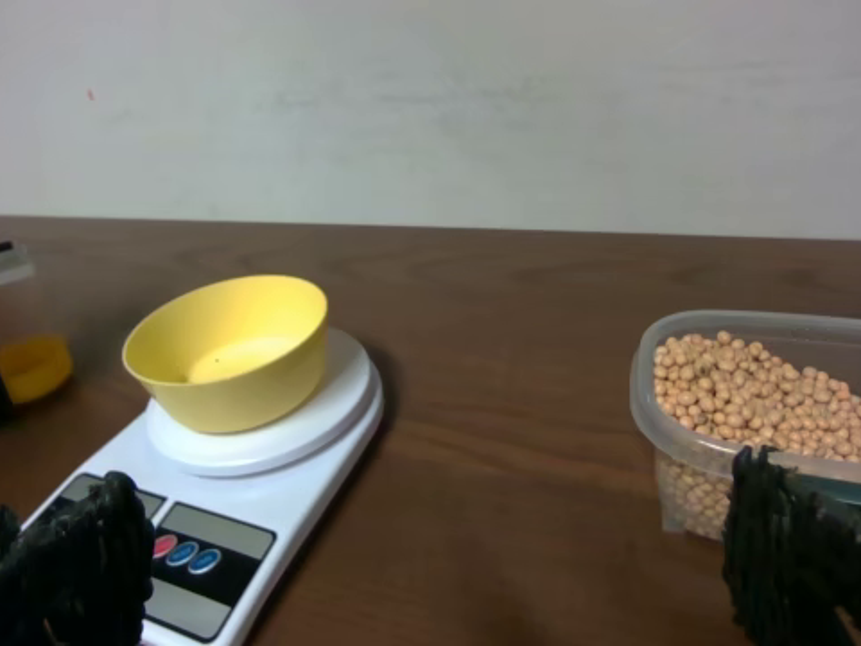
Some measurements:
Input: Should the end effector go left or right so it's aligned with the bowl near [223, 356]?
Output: left
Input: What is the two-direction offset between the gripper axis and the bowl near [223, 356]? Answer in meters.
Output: left by 0.132 meters / down by 0.108 meters
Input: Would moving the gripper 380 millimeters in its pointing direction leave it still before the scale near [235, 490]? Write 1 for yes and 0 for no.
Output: 0
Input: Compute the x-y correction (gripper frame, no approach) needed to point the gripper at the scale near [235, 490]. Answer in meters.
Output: left by 0.101 meters / down by 0.139 meters
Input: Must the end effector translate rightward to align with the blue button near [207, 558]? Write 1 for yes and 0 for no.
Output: 0
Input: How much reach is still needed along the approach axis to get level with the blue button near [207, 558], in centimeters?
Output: roughly 13.0 centimeters
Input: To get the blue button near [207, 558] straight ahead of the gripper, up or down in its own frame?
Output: down
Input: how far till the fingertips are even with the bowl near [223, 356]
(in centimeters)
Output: roughly 26.2 centimeters
